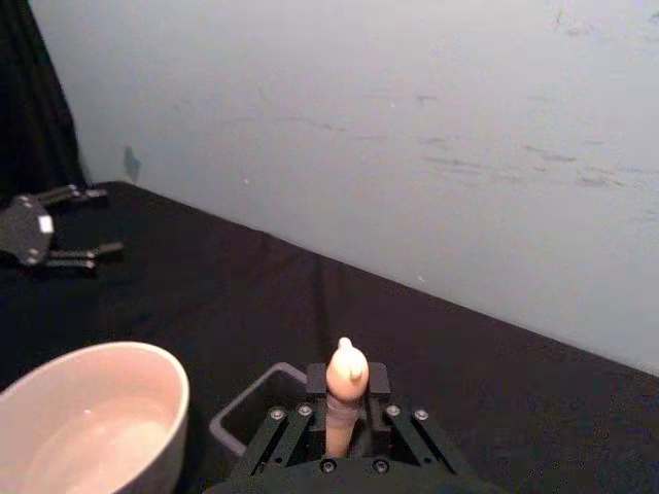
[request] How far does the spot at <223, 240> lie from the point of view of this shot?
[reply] It's 593 mm away.
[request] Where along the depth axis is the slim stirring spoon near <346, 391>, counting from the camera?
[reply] Roughly 145 mm from the viewpoint.
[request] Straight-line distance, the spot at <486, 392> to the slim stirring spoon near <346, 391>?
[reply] My estimate is 254 mm.
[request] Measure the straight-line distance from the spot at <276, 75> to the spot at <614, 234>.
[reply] 392 mm
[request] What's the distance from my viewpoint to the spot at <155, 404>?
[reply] It's 312 mm away.
